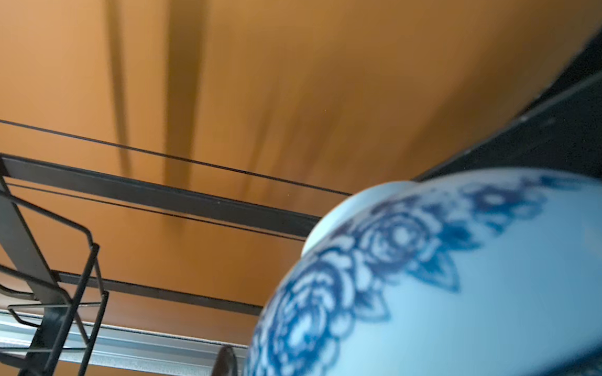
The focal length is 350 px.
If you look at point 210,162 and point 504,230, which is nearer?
point 504,230

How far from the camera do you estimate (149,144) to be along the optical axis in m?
0.23

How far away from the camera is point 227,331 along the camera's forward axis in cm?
52.2

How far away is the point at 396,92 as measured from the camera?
0.20m

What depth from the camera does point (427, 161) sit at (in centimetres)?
24.8

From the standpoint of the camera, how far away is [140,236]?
0.32 metres

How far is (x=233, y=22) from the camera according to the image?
167mm

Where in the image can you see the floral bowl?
(467, 320)

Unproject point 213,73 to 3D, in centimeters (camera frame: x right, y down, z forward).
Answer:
(-5.0, -6.0, 18.8)

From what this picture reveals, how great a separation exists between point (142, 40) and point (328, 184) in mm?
155

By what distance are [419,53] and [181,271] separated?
305mm

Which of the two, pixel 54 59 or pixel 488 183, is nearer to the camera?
pixel 488 183

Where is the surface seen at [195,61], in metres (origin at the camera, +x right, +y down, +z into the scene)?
(-0.058, -0.065, 0.182)

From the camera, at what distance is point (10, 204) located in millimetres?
122

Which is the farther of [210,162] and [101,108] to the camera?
[210,162]

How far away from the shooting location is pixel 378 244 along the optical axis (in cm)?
7.0

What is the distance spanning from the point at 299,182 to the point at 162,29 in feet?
0.45

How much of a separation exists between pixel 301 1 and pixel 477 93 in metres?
0.11
